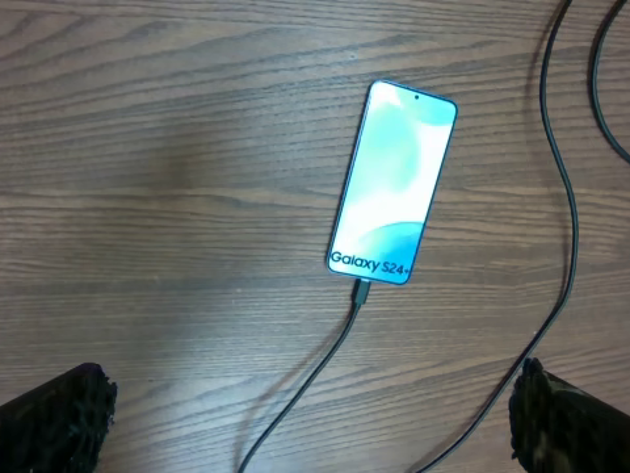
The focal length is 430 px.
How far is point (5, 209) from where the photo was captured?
1.027 feet

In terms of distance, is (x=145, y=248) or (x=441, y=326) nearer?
(x=145, y=248)

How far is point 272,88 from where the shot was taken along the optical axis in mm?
326

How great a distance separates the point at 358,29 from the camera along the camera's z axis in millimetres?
327

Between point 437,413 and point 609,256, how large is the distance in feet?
0.743

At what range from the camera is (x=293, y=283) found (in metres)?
0.362

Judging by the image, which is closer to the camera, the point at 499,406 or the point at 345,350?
the point at 345,350

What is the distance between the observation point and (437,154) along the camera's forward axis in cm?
34.9

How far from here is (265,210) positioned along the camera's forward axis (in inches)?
13.58

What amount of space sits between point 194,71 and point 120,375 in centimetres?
25.1

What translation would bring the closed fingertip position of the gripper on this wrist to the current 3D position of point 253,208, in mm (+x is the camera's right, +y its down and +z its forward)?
(-48, -56, 248)

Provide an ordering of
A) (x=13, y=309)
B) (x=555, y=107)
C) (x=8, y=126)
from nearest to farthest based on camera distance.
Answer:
(x=8, y=126) → (x=13, y=309) → (x=555, y=107)

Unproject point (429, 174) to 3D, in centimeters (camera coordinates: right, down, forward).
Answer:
(9.5, -5.1, 35.2)

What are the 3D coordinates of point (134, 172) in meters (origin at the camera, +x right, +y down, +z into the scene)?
(-0.136, -0.048, 0.322)

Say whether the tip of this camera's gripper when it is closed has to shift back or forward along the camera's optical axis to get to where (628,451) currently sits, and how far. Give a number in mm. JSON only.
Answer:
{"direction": "back", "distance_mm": 32}

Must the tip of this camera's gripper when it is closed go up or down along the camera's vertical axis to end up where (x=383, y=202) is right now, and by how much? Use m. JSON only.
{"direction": "up", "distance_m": 0.061}

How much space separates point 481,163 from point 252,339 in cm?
24.8

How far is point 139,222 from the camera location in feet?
1.085

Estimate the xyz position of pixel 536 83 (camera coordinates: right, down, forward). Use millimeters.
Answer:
(188, -130, 360)

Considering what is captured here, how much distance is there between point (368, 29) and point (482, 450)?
0.415 metres

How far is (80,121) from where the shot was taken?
0.309m

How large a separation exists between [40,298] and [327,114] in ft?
0.874

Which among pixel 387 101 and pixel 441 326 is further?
pixel 441 326

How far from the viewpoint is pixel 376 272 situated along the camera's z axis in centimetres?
36.3

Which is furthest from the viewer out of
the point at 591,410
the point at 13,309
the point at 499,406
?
the point at 499,406

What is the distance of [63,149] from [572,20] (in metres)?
0.419

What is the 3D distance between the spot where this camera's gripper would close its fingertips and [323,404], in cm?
32.0
